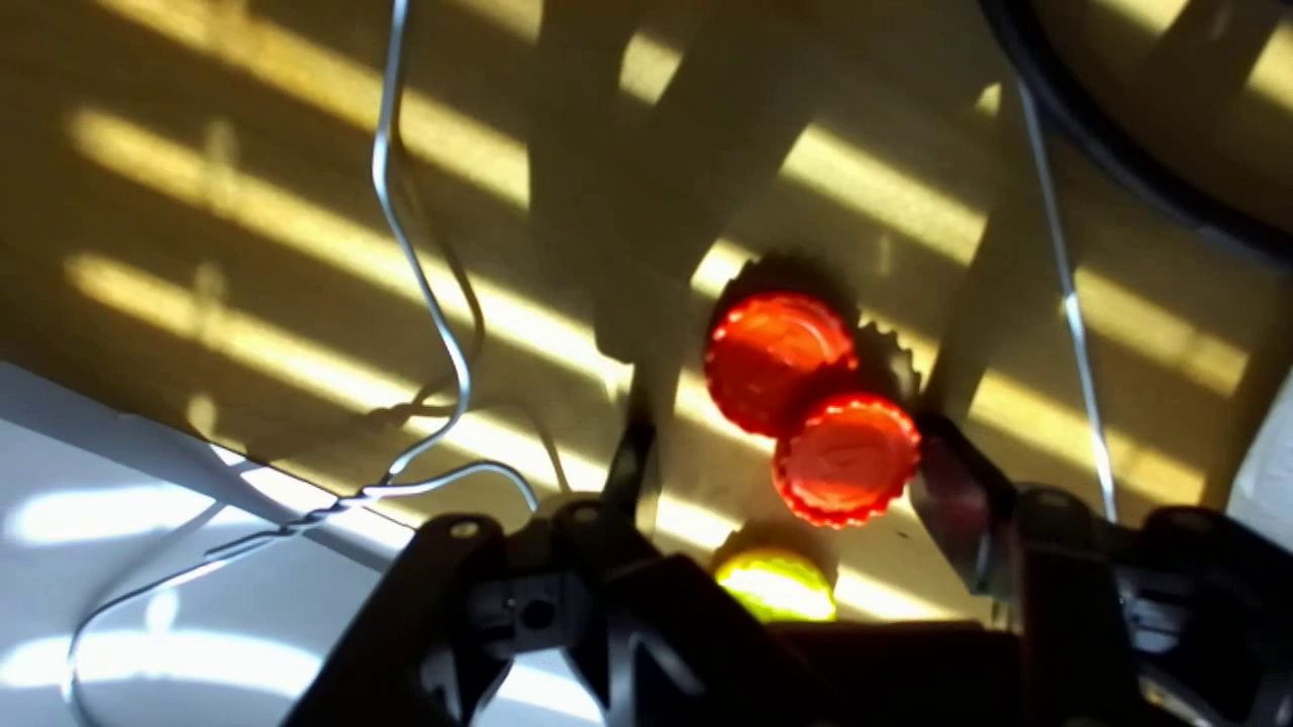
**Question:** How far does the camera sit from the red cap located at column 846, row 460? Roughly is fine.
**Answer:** ~6 in

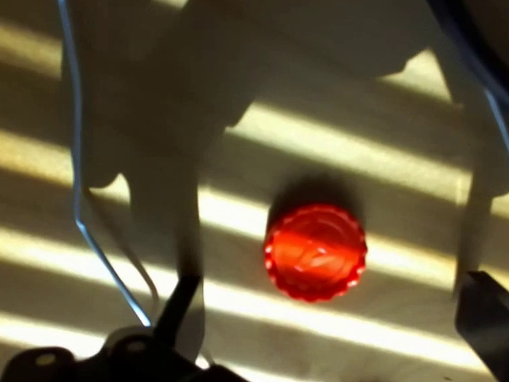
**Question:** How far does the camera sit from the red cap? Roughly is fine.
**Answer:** ~6 in

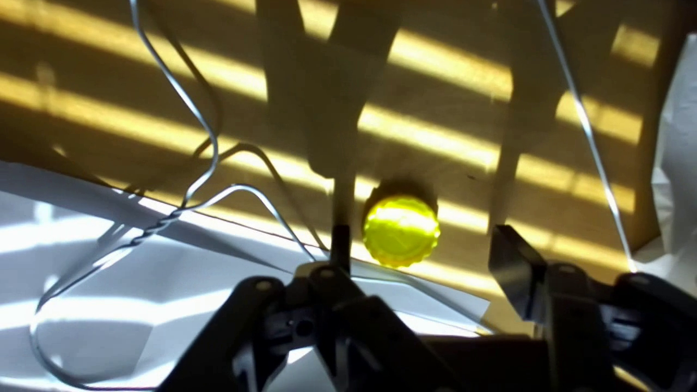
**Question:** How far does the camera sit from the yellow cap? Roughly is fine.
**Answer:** ~6 in

